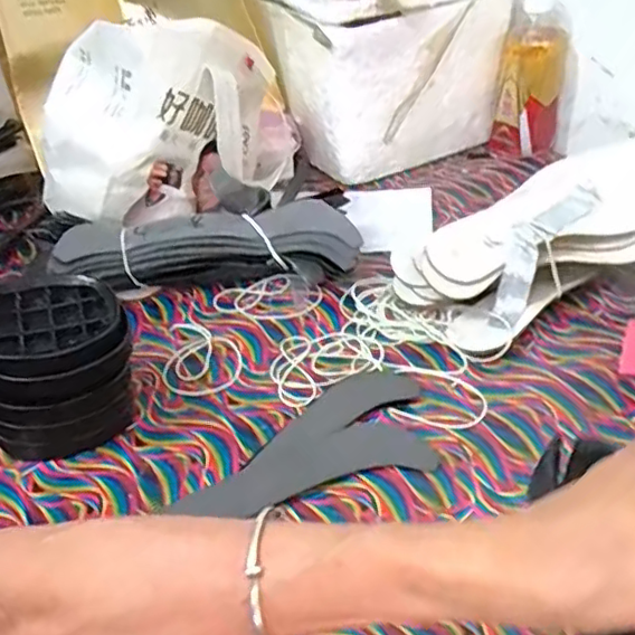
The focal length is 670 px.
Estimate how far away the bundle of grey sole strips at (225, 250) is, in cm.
65.7
